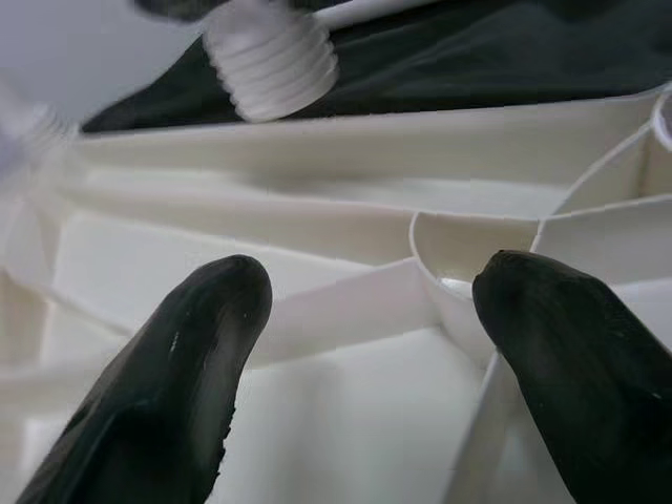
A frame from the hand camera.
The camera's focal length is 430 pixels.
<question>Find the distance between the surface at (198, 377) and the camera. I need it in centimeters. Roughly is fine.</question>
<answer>6 cm</answer>
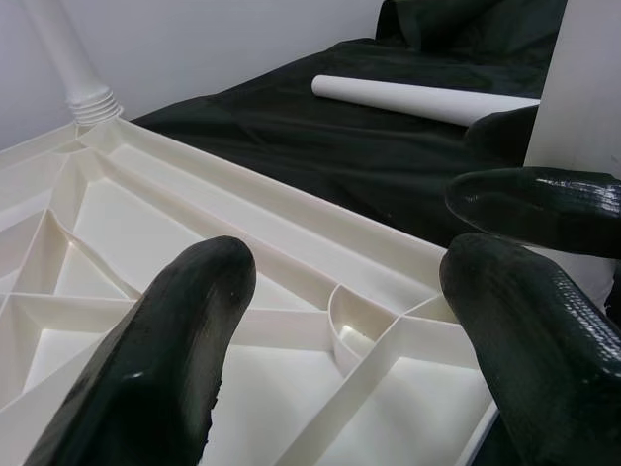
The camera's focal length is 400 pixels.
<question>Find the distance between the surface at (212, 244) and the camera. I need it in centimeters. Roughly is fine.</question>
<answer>9 cm</answer>
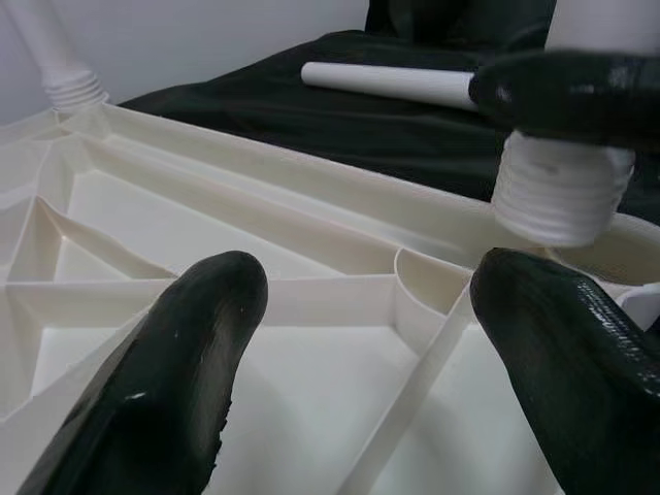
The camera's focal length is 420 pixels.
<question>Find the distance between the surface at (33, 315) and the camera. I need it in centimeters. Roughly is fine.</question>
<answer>18 cm</answer>
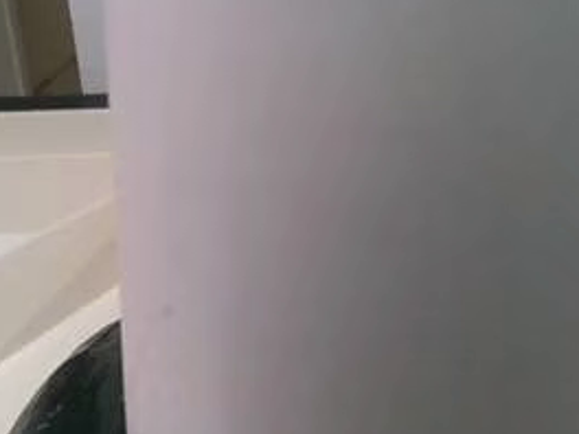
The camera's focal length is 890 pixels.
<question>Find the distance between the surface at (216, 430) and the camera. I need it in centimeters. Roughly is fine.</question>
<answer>5 cm</answer>
